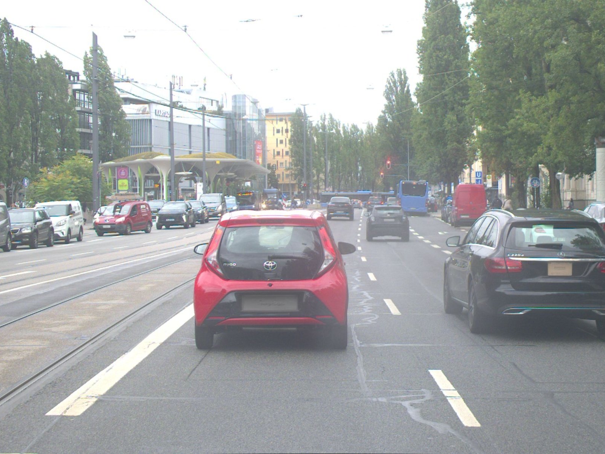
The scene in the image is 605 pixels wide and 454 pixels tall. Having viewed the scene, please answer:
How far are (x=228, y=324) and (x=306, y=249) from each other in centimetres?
106

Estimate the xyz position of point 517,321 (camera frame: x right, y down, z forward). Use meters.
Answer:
(2.31, 1.00, 13.90)

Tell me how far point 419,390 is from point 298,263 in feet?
8.03

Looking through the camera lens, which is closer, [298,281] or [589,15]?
[298,281]

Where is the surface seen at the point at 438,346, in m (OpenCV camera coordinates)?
(1.48, 1.29, 14.11)

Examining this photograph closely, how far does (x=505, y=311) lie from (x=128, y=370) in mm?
4337

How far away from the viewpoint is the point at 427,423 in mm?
9060

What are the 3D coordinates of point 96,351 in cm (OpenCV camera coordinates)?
(-213, 128, 1347)

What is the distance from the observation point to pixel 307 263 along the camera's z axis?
12.9 metres

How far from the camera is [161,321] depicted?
1674 centimetres

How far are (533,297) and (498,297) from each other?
1.24ft

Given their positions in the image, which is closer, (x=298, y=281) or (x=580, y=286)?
(x=298, y=281)

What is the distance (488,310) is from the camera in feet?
47.3

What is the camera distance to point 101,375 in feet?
38.4

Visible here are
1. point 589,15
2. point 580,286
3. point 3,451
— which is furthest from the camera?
point 589,15

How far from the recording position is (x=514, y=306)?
13928 millimetres

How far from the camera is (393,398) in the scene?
10.3 metres

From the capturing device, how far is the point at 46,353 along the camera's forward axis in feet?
43.5

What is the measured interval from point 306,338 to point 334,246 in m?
1.00

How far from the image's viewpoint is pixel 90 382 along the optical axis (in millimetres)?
11107

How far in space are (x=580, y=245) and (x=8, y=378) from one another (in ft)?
20.2

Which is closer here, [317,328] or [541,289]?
[317,328]

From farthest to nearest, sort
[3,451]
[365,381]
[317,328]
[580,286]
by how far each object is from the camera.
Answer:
[580,286] > [317,328] > [365,381] > [3,451]
